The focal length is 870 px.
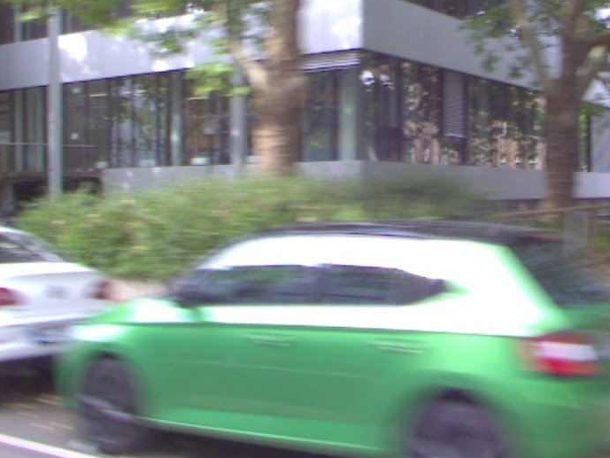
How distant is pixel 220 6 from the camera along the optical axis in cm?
1326

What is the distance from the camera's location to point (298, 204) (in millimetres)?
9874

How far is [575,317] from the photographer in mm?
4162

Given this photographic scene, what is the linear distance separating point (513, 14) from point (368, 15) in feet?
13.6

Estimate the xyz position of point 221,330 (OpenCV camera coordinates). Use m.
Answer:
(-0.46, 0.56, 5.14)

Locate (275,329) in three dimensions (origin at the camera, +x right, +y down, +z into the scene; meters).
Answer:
(-0.15, 0.54, 4.89)

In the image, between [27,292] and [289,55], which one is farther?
[289,55]

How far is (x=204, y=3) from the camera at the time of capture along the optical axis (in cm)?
1320

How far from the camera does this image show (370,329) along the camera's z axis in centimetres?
452

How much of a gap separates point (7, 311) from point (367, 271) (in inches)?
132

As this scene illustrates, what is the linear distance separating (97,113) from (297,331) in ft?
115

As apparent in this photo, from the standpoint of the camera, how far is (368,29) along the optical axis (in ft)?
81.5

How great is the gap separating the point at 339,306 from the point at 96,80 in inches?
1154

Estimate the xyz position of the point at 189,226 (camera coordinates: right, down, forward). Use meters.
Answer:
(-1.37, -0.04, 10.81)

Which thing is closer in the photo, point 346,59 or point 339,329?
point 339,329

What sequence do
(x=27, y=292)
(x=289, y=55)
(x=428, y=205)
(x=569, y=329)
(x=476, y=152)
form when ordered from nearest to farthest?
(x=569, y=329), (x=27, y=292), (x=428, y=205), (x=289, y=55), (x=476, y=152)

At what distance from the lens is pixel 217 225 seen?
1040 centimetres

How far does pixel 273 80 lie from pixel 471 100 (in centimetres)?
2226

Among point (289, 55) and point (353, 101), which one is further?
point (353, 101)

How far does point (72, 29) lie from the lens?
33541 mm

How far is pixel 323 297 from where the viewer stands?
471cm

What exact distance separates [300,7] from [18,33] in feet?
102

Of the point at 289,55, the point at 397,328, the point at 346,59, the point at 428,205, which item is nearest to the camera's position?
the point at 397,328
